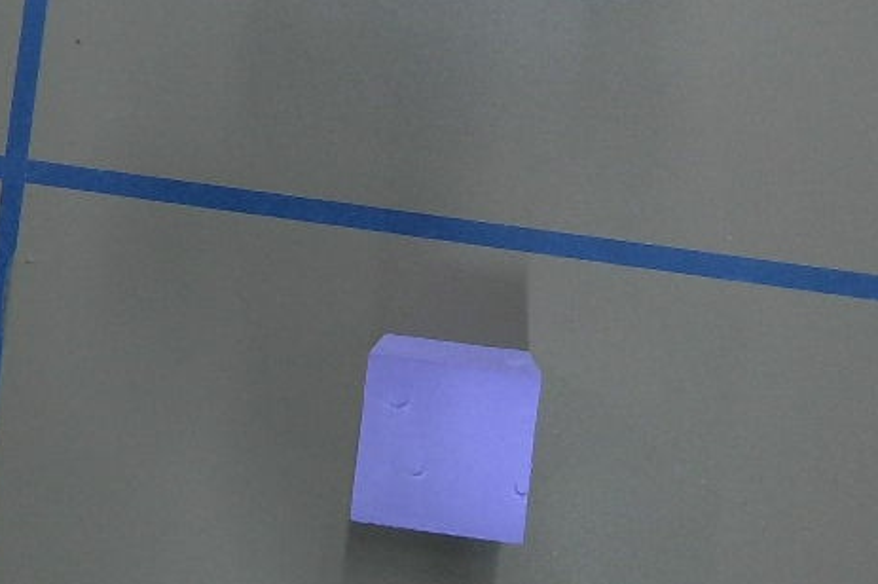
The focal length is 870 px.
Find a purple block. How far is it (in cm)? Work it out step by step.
Pixel: (450, 406)
Edges: (360, 428), (531, 447)
Size in pixels = sqrt((531 - 360)^2 + (447 - 428)^2) = 172 px
Real size ≈ 6.0 cm
Depth = focal length * real size / size in pixels = 870 * 6.0 / 172 = 30.3 cm
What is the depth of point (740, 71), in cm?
35.2
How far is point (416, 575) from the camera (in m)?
0.37
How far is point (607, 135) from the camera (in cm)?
35.7
